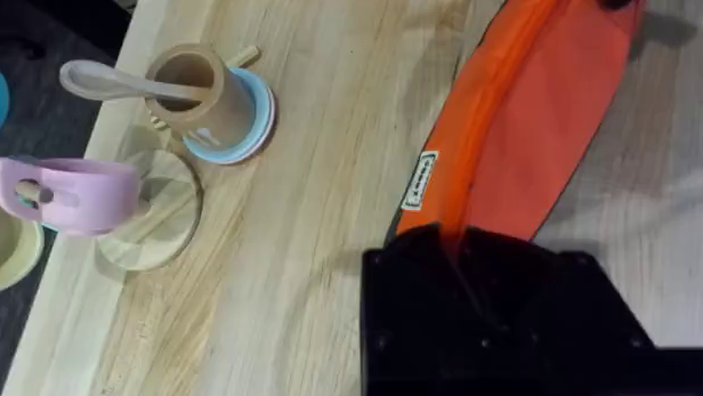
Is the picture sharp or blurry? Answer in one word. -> Blurry
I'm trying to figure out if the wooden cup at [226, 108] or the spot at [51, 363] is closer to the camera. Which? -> the wooden cup at [226, 108]
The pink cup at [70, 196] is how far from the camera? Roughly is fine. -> 23 cm
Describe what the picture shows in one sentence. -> A dark gripper is over a pale wooden table with an orange fabric item beside it, and a wooden cup holding a spoon and a pink cup on a wooden stand are near the table's edge.
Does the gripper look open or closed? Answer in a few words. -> It's hard to tell
